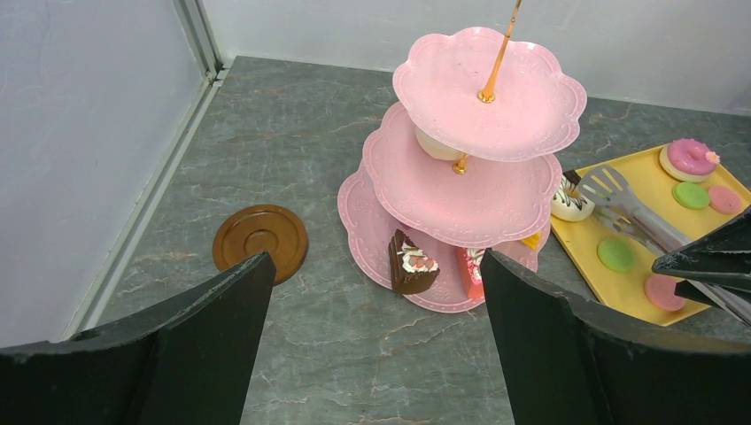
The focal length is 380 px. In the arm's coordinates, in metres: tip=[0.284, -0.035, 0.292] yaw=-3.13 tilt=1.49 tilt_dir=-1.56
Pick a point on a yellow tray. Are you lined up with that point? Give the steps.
Yellow tray: pixel (616, 287)
Where the gripper would land if lowered vertically: (362, 393)
Gap right in the picture: about 0.300 m
Gap up in the picture: about 0.117 m
Picture right, in the arm's axes = (cos(yaw), sin(yaw)) = (cos(-3.13), sin(-3.13)) = (-1.000, -0.012)
Picture up, in the arm's axes = (-sin(yaw), cos(yaw)) = (0.012, -1.000)
Move = gap right * picture right + gap up * picture up = 0.300 * (-1.000, -0.012) + 0.117 * (0.012, -1.000) = (-0.299, -0.121) m
New position = tip + move = (0.284, -0.035) + (-0.299, -0.121) = (-0.015, -0.156) m
Length of the move = sqrt((-0.299)^2 + (-0.121)^2) = 0.323 m
Lined up (within 0.02 m)? 0.323 >= 0.02, so no
